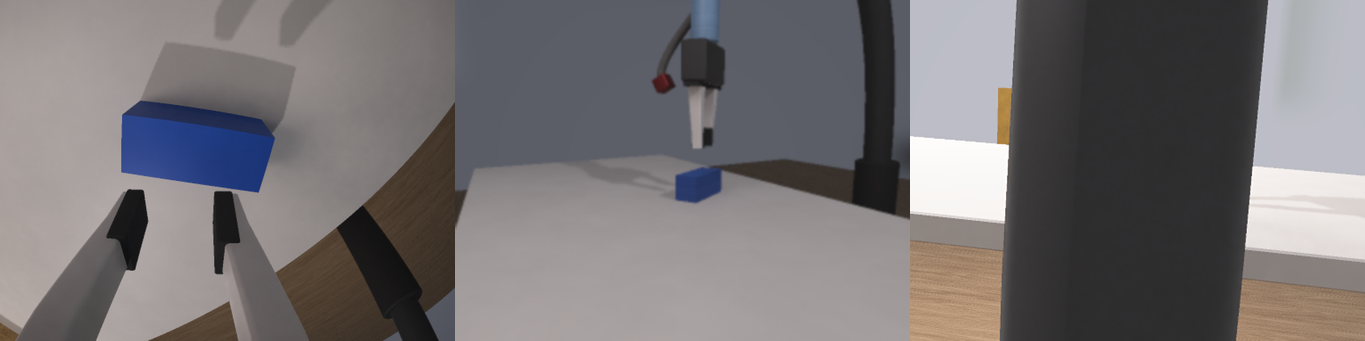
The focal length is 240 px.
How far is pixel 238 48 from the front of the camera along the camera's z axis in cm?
14.7

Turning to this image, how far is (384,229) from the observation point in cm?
139.1

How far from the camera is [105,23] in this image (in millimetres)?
129

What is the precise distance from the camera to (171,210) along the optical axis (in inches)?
7.98

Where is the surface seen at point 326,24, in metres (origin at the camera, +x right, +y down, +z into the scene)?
(0.072, -0.102, 0.141)

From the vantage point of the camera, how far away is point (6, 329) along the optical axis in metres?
0.376

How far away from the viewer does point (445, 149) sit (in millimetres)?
1137

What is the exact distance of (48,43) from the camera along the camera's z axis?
128 mm

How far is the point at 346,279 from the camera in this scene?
1.610 m

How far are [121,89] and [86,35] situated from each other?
4.9cm

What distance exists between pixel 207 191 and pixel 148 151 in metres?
0.073

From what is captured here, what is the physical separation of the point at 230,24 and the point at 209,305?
0.301 meters

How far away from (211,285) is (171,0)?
10.81 inches

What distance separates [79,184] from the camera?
0.606 ft

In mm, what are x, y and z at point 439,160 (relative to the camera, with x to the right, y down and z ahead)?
(1395, -72, 1172)

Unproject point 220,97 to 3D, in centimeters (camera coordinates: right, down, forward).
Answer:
(-0.4, -5.0, 16.2)

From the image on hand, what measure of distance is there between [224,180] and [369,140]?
13.4 centimetres
